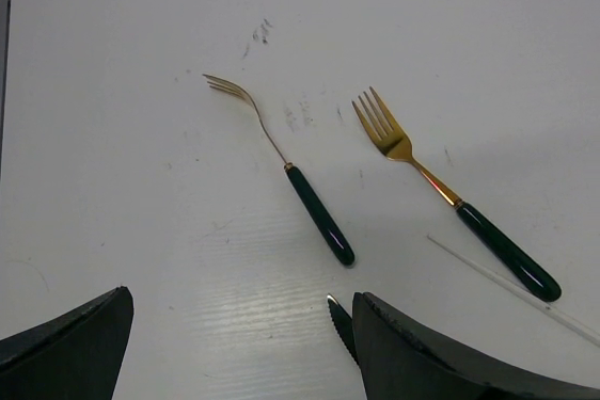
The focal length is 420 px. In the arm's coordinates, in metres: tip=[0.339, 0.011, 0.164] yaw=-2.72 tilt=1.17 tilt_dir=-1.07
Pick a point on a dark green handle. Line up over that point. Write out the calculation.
Dark green handle: pixel (534, 277)
Where the gripper would land: (286, 335)
Gap right in the picture ≈ 0.162 m
Gap up in the picture ≈ 0.035 m
Picture right, in the arm's axes = (cos(yaw), sin(yaw)) = (cos(-2.72), sin(-2.72)) = (-0.912, -0.409)
Picture up, in the arm's axes = (-sin(yaw), cos(yaw)) = (0.409, -0.912)
Move = gap right × picture right + gap up × picture up = 0.162 × (-0.912, -0.409) + 0.035 × (0.409, -0.912) = (-0.133, -0.098) m
Goal = tip + move = (0.339, 0.011) + (-0.133, -0.098) = (0.206, -0.087) m
Length of the move = √((-0.133)² + (-0.098)²) = 0.165 m
Lined up before moving (within 0.02 m)? 0.165 ≥ 0.02, so no
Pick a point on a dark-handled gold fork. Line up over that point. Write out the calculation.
Dark-handled gold fork: pixel (388, 134)
Where the gripper would land: (286, 335)
Gap right in the picture ≈ 0.078 m
Gap up in the picture ≈ 0.146 m
Picture right, in the arm's axes = (cos(yaw), sin(yaw)) = (cos(-2.72), sin(-2.72)) = (-0.912, -0.409)
Picture up, in the arm's axes = (-sin(yaw), cos(yaw)) = (0.409, -0.912)
Move = gap right × picture right + gap up × picture up = 0.078 × (-0.912, -0.409) + 0.146 × (0.409, -0.912) = (-0.011, -0.165) m
Goal = tip + move = (0.339, 0.011) + (-0.011, -0.165) = (0.328, -0.154) m
Length of the move = √((-0.011)² + (-0.165)²) = 0.165 m
Lined up before moving (within 0.02 m)? 0.165 ≥ 0.02, so no
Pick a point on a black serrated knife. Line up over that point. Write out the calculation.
Black serrated knife: pixel (342, 321)
Where the gripper would land: (286, 335)
Gap right in the picture ≈ 0.039 m
Gap up in the picture ≈ 0.008 m
Picture right, in the arm's axes = (cos(yaw), sin(yaw)) = (cos(-2.72), sin(-2.72)) = (-0.912, -0.409)
Picture up, in the arm's axes = (-sin(yaw), cos(yaw)) = (0.409, -0.912)
Move = gap right × picture right + gap up × picture up = 0.039 × (-0.912, -0.409) + 0.008 × (0.409, -0.912) = (-0.032, -0.023) m
Goal = tip + move = (0.339, 0.011) + (-0.032, -0.023) = (0.307, -0.012) m
Length of the move = √((-0.032)² + (-0.023)²) = 0.039 m
Lined up before moving (within 0.02 m)? 0.039 ≥ 0.02, so no
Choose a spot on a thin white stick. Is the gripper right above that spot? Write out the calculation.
Thin white stick: pixel (565, 320)
Where the gripper would land: (286, 335)
Gap right in the picture ≈ 0.180 m
Gap up in the picture ≈ 0.008 m
Picture right, in the arm's axes = (cos(yaw), sin(yaw)) = (cos(-2.72), sin(-2.72)) = (-0.912, -0.409)
Picture up, in the arm's axes = (-sin(yaw), cos(yaw)) = (0.409, -0.912)
Move = gap right × picture right + gap up × picture up = 0.180 × (-0.912, -0.409) + 0.008 × (0.409, -0.912) = (-0.161, -0.081) m
Goal = tip + move = (0.339, 0.011) + (-0.161, -0.081) = (0.178, -0.070) m
Length of the move = √((-0.161)² + (-0.081)²) = 0.180 m
Lined up (within 0.02 m)? 0.180 ≥ 0.02, so no
